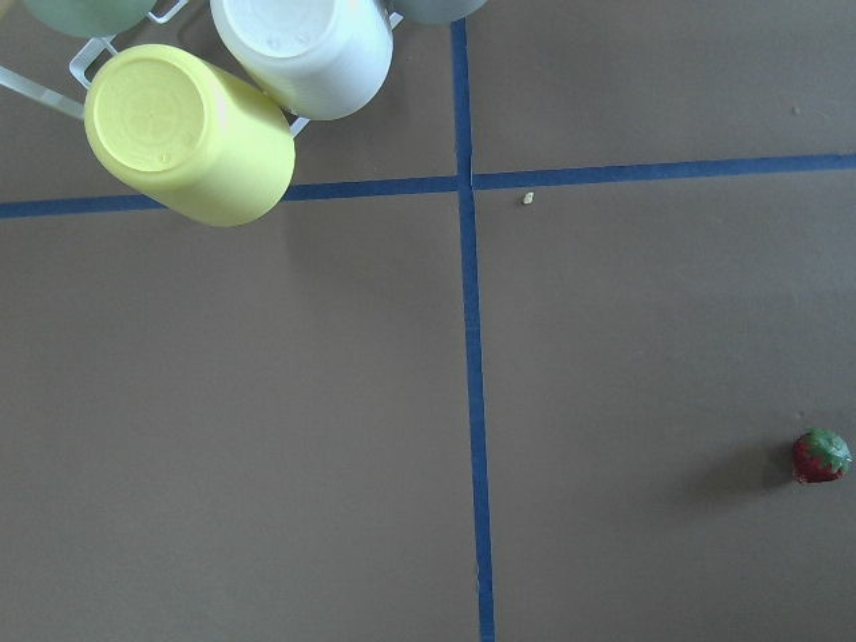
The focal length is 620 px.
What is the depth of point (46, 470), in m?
0.416
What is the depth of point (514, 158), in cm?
39.1
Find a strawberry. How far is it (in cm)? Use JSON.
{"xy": [821, 454], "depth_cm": 37.0}
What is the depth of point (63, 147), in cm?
39.9
